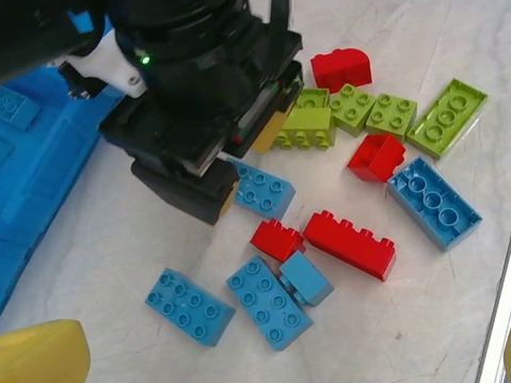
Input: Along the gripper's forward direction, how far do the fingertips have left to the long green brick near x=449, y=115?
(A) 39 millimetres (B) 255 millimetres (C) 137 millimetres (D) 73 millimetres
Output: B
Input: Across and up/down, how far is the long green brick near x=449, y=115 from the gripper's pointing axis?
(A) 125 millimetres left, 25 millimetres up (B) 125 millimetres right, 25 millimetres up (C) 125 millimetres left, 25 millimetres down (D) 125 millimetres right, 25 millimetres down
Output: D
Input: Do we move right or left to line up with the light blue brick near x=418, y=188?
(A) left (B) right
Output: B
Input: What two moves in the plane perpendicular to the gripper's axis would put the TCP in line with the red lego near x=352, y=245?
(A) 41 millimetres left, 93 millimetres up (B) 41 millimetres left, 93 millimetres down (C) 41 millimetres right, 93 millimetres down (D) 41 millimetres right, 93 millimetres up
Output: C
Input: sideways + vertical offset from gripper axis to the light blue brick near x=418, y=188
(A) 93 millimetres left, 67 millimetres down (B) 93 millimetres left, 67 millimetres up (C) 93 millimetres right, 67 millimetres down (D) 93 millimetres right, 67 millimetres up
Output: C
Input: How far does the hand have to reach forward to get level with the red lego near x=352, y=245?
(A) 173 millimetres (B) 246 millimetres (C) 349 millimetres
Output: A
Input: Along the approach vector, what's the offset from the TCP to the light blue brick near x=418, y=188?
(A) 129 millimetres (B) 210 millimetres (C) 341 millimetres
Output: B
